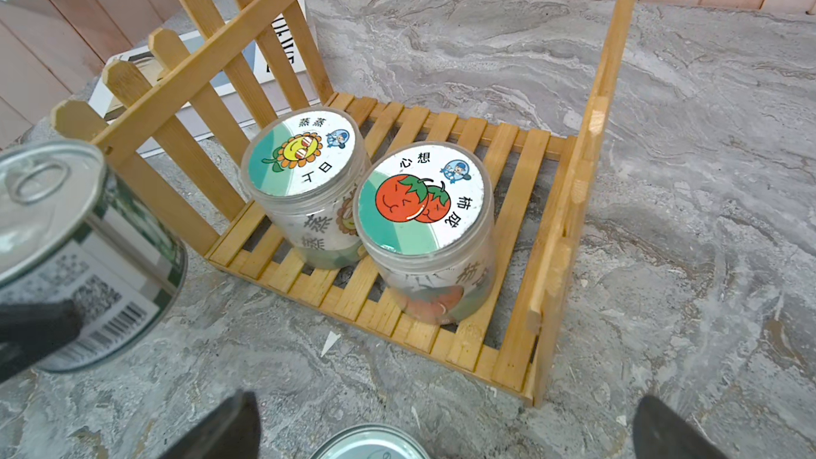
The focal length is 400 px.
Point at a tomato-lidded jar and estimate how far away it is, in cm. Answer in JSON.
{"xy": [425, 203], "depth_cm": 23.5}
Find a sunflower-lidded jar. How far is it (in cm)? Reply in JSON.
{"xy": [306, 164], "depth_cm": 26.6}
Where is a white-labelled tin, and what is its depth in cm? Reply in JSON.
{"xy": [34, 228], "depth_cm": 15.4}
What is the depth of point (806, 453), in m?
0.228
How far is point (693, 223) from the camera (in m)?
0.320
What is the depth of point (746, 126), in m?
0.368
